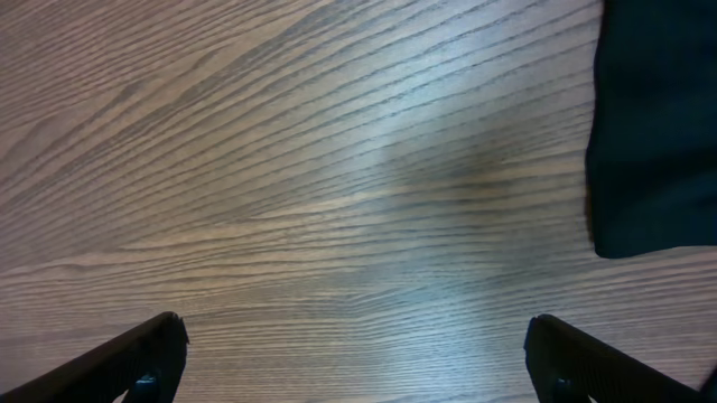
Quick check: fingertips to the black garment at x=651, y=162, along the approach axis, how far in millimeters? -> 116 millimeters.
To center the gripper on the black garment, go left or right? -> Right for the black garment.
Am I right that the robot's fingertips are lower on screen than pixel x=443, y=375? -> No.
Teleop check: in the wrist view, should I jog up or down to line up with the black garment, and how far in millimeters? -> You need 8 millimeters up.
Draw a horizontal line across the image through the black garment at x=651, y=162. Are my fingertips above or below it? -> In the image, the fingertips are below the black garment at x=651, y=162.
